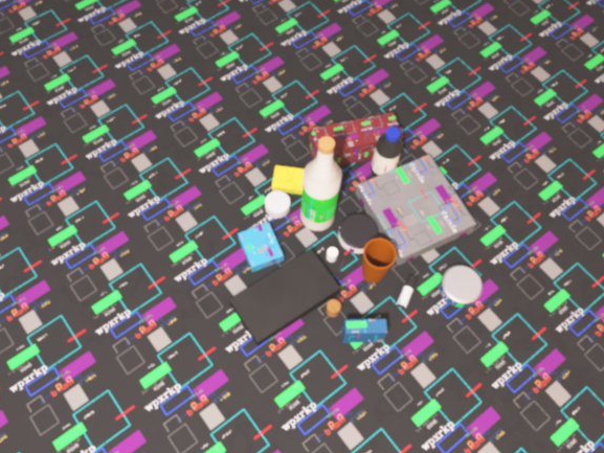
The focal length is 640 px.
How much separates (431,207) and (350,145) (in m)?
0.227

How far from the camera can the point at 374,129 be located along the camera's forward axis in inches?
57.57

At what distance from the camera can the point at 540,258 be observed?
1423 mm

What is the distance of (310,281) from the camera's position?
134.5cm

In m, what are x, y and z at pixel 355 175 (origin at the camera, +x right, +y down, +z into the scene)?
(0.124, -0.120, 1.497)

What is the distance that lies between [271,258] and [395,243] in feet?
0.874

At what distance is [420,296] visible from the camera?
1376 mm

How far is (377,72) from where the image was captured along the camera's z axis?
1.628 metres

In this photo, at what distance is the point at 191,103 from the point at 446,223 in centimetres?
67.8

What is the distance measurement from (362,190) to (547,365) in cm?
52.6

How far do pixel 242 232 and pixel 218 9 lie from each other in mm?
675

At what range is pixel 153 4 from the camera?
1.701 m

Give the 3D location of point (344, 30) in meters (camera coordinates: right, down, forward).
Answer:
(0.113, -0.517, 1.684)

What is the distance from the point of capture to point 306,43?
1.662 meters

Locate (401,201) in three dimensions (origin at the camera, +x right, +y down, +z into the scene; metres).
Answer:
(0.220, -0.056, 1.425)

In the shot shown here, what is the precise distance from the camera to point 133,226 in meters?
1.421

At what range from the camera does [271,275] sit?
53.06 inches
